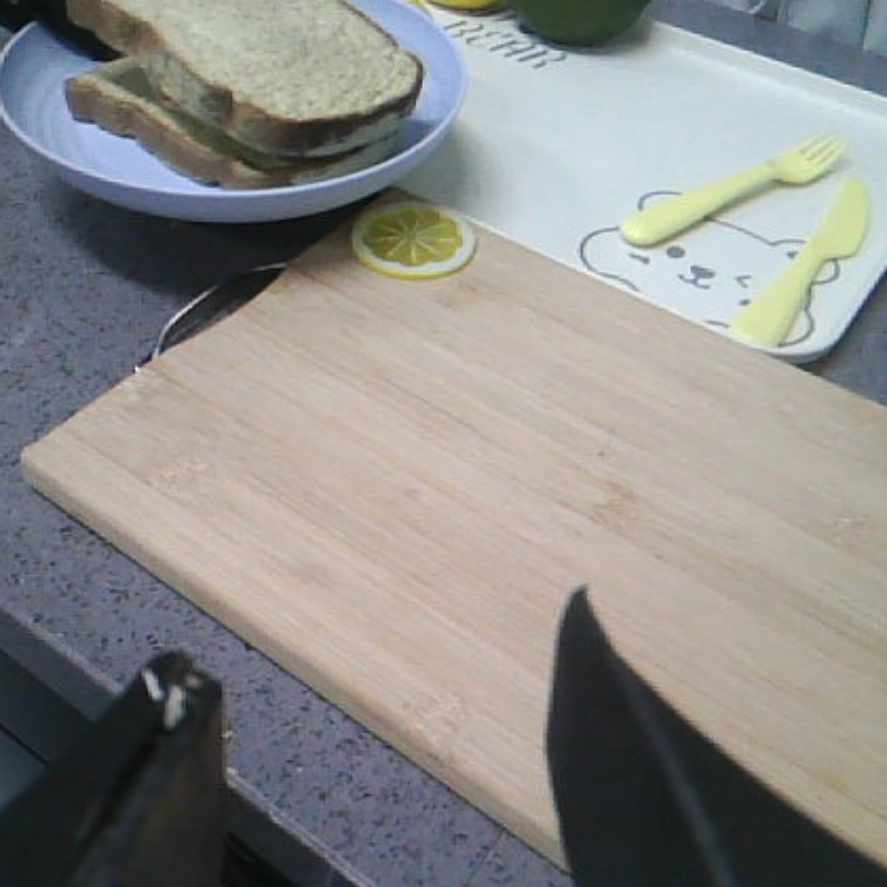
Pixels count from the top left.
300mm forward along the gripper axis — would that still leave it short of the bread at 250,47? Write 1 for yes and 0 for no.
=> 1
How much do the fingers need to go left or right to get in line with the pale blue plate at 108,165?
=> Left by 125mm.
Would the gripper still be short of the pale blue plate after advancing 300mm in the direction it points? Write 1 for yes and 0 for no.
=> 1
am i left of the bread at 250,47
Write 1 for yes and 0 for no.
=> 0
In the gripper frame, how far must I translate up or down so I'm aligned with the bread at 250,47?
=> Up by 70mm.
